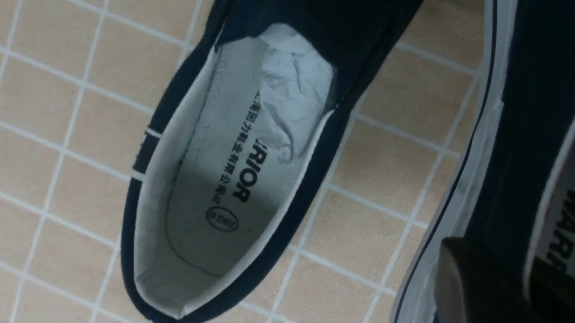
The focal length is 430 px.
- the depth at the spot at pixel (75, 137)? Answer in a sentence.
- In this image, the depth of the spot at pixel (75, 137) is roughly 25.8 centimeters.
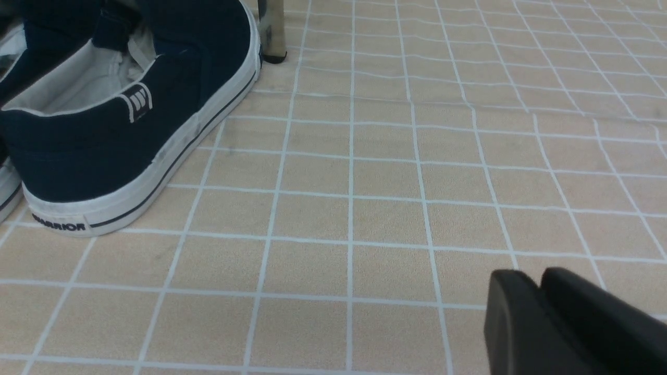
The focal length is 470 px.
- the depth at the spot at pixel (84, 169)? Answer in a sentence.
- In this image, the depth of the spot at pixel (84, 169) is roughly 25.8 centimeters.
